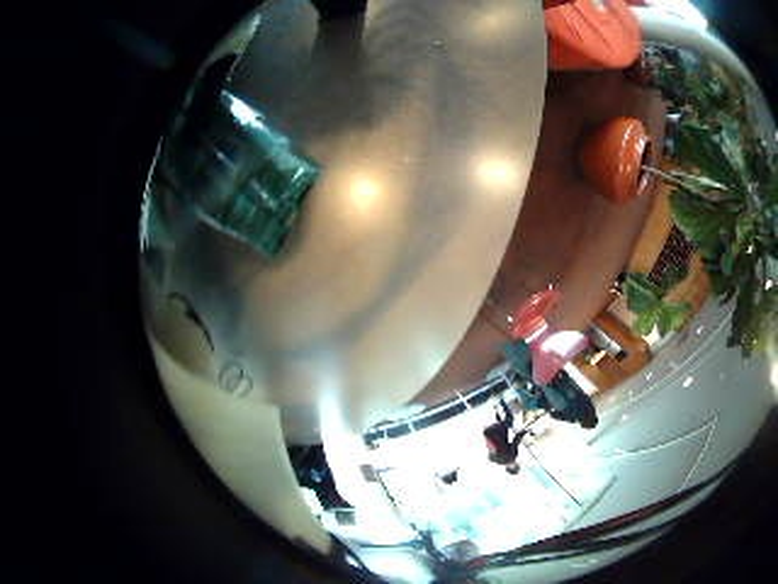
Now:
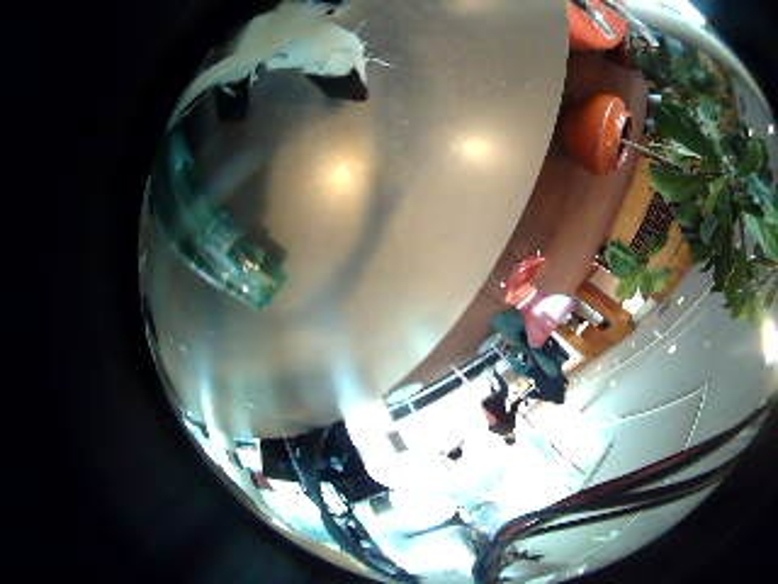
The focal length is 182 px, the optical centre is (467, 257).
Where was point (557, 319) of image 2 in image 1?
[565, 356]
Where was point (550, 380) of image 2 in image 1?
[559, 413]
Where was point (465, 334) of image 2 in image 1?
[472, 361]
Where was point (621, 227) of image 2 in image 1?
[640, 253]
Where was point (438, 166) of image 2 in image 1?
[337, 288]
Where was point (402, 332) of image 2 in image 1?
[355, 400]
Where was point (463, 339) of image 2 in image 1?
[470, 365]
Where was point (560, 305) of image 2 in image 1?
[569, 342]
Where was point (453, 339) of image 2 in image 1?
[459, 365]
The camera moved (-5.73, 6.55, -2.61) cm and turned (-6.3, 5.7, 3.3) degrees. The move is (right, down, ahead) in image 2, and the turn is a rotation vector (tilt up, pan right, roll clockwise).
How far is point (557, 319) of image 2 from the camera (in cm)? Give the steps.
In image 1: (565, 356)
Lens distortion: too large to triangulate
Depth: about 118.4 cm
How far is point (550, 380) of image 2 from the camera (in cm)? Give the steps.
In image 1: (559, 413)
Lens distortion: too large to triangulate
Depth: about 189.0 cm
